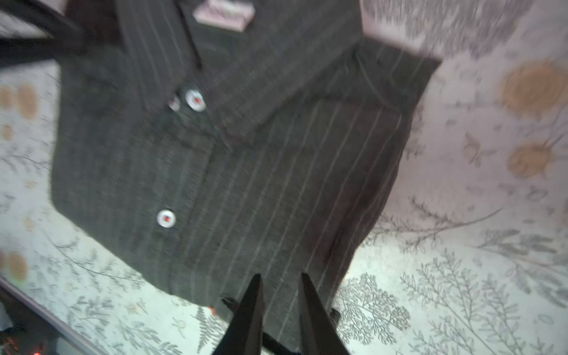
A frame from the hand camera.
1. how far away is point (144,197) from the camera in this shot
5.7 inches.
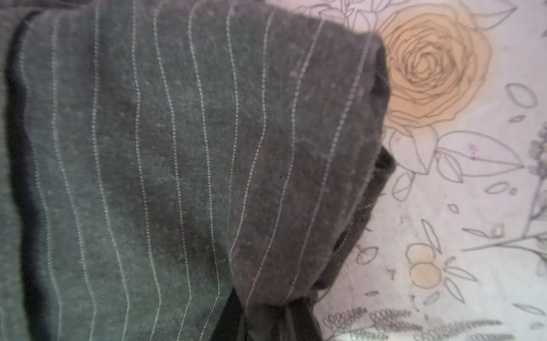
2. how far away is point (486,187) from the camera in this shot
3.1 inches.
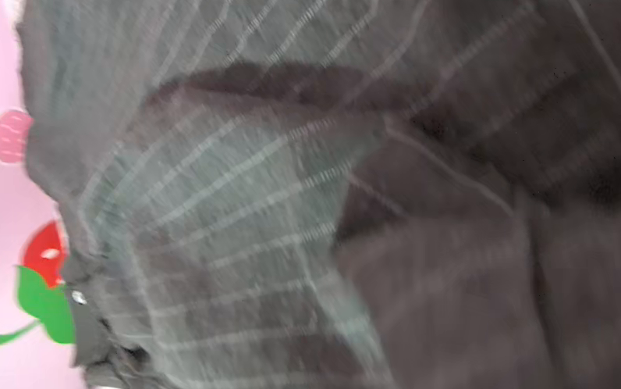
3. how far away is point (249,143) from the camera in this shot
5.6 inches.
